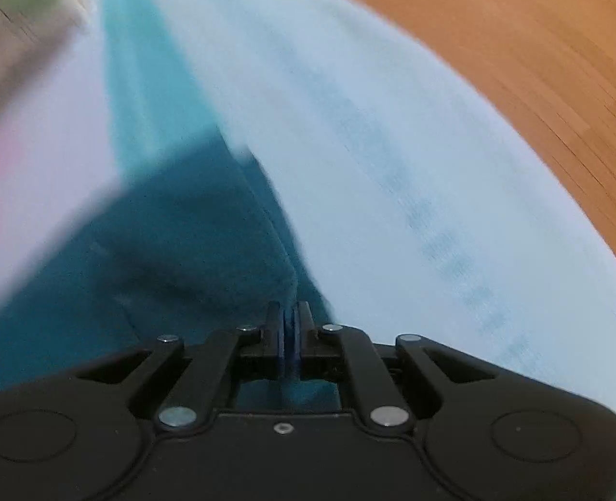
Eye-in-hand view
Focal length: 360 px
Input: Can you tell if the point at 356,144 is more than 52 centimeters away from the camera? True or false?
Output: False
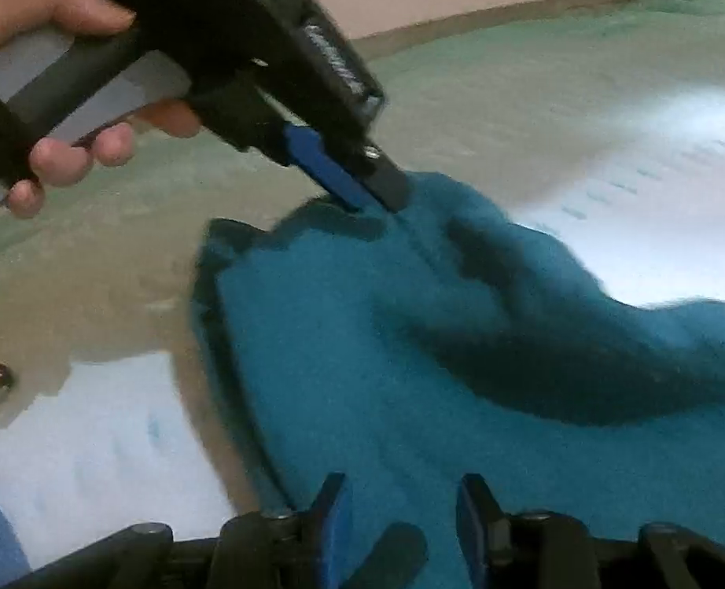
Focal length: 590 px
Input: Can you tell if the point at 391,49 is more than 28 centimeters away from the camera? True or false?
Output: True
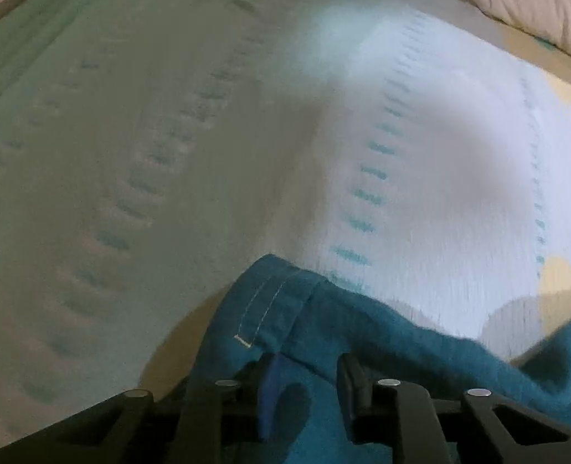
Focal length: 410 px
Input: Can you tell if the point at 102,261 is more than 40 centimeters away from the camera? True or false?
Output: False
